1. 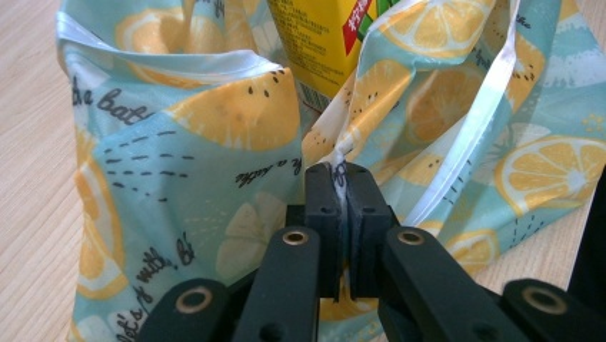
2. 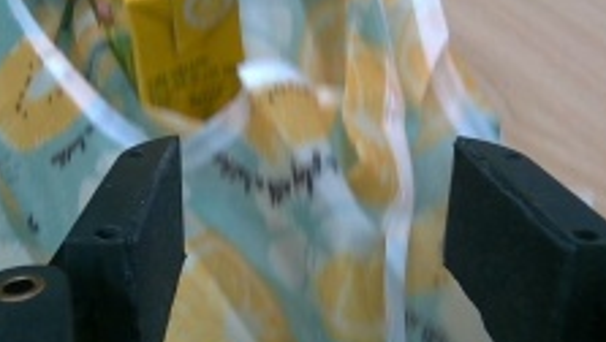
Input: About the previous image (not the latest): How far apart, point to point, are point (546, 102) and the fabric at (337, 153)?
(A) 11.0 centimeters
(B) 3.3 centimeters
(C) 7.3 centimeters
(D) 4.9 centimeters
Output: (A)
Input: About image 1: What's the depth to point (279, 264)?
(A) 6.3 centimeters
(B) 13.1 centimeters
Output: (A)
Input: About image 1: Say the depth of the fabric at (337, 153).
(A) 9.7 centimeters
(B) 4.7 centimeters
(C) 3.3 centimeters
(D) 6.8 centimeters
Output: (A)
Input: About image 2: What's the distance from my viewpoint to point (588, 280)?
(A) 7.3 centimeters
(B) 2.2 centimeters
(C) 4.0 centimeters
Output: (A)
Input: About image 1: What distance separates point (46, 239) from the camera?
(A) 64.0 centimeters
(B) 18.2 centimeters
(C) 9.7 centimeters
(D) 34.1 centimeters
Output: (B)
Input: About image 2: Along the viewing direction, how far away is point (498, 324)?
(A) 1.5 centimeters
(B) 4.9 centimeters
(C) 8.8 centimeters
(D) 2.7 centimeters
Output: (C)
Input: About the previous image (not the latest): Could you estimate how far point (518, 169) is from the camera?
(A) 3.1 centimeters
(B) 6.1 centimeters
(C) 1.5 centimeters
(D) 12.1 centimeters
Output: (D)
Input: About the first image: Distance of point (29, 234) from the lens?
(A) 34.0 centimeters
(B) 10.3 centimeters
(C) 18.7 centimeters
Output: (C)
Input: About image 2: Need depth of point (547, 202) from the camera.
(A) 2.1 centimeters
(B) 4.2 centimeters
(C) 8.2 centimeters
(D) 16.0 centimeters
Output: (C)
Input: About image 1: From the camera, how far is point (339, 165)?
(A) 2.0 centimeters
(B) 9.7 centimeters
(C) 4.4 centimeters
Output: (B)
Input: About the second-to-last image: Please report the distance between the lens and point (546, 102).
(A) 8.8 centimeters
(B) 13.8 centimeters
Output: (B)
